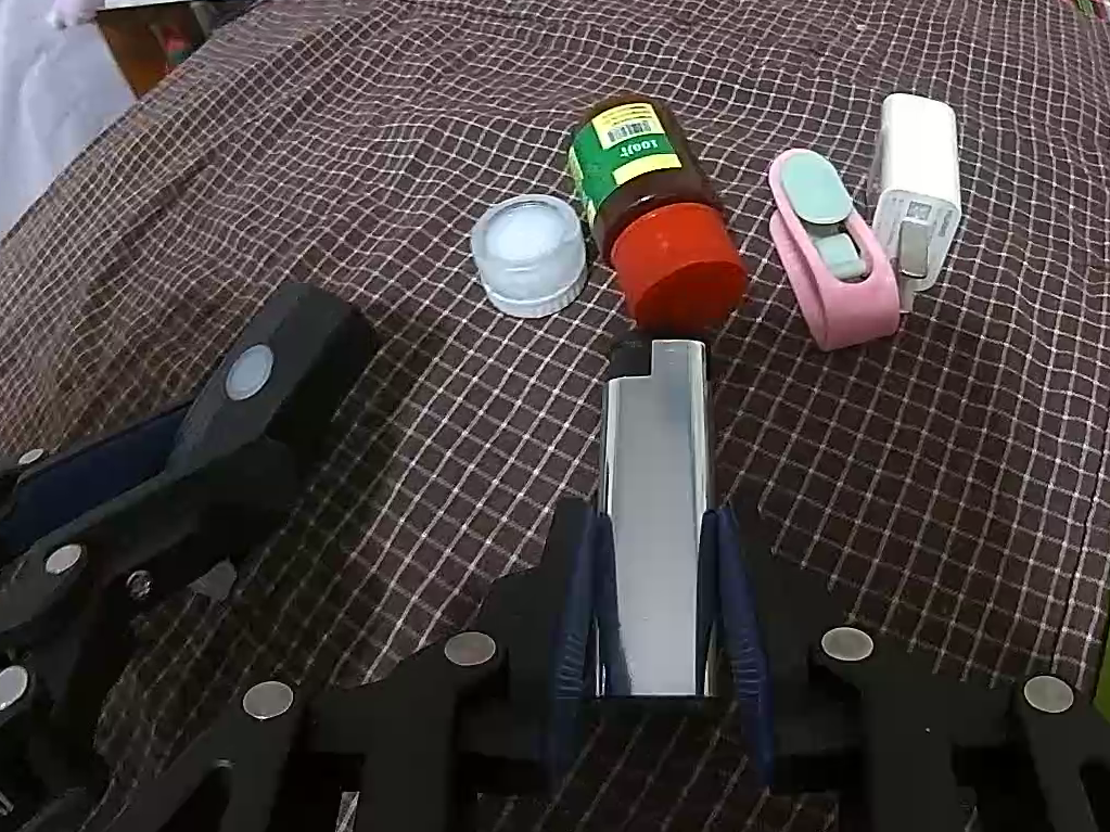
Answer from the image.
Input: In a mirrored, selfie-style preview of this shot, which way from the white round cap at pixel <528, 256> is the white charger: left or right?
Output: left
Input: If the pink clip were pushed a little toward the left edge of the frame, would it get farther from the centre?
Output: no
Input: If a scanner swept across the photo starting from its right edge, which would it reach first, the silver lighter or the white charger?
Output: the white charger
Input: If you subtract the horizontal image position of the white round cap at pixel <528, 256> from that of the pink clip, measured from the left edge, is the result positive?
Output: yes
